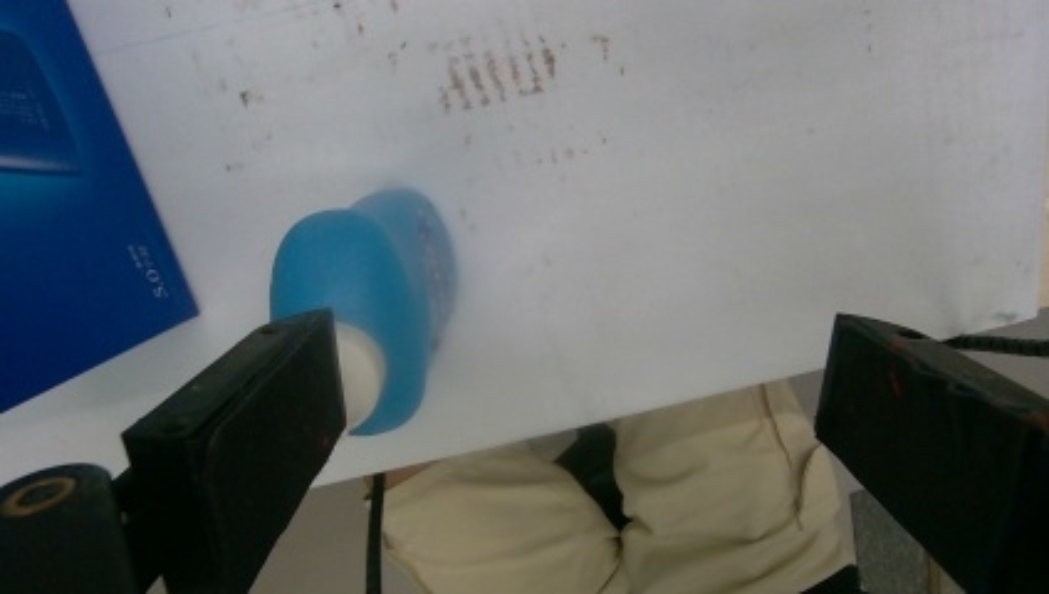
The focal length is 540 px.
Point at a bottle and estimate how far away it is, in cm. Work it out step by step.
Pixel: (372, 290)
Opposite edges: (318, 213), (427, 367)
Size in pixels = √((427 - 318)² + (367 - 213)²) = 189 px
Physical size ≈ 6.8 cm
Distance from the camera = focal length · physical size / size in pixels = 540 · 6.8 / 189 = 19.4 cm
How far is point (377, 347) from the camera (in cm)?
17.2
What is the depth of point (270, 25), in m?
0.299
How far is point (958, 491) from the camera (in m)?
0.071
